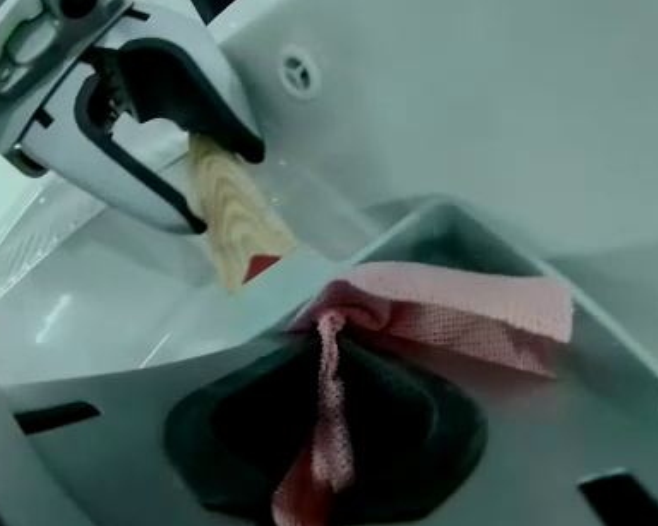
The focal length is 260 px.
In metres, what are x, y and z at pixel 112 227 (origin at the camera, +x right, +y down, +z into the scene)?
(-0.154, -0.018, 0.153)

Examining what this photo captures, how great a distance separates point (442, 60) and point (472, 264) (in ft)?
0.276

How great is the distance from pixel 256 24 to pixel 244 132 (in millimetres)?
55

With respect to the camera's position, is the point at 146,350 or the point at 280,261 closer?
the point at 280,261

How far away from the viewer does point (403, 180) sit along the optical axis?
0.107 m

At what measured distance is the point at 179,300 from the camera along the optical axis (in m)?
0.188

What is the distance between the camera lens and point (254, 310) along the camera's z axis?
0.347 ft

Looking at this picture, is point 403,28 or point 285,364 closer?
point 403,28

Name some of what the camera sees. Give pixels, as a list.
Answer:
- scrubber (466, 305)

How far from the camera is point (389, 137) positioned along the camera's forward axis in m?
0.093

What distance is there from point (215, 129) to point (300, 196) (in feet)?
0.222

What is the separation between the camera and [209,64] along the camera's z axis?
10.1 centimetres

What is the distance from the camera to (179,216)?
110 mm

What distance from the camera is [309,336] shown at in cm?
11.1

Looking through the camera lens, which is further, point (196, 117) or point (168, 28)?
point (196, 117)

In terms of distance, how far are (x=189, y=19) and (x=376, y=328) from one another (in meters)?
0.186

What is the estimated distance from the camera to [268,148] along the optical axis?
152 mm

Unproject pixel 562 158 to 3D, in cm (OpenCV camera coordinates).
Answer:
(6.9, -2.7, 5.5)
